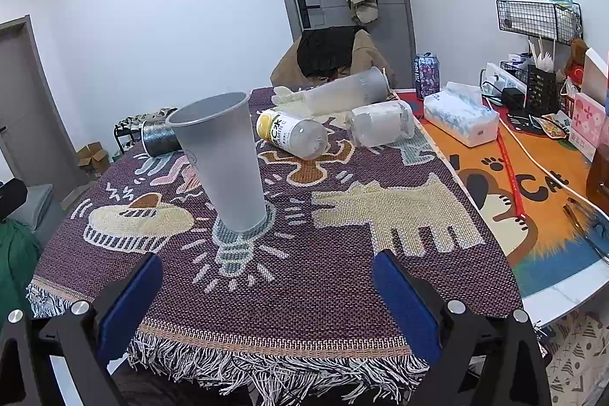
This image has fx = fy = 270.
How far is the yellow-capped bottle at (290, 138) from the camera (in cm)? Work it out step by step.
True span ~ 5.4 cm
Endpoints: (286, 151), (297, 119)
Span in the image = sqrt((297 - 286)**2 + (151 - 119)**2) = 34 px
Distance = focal length * true span / span in the image = 270 * 5.4 / 34 = 42.9 cm
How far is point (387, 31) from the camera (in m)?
1.55
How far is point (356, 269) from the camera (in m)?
0.23
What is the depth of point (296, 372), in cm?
16.0
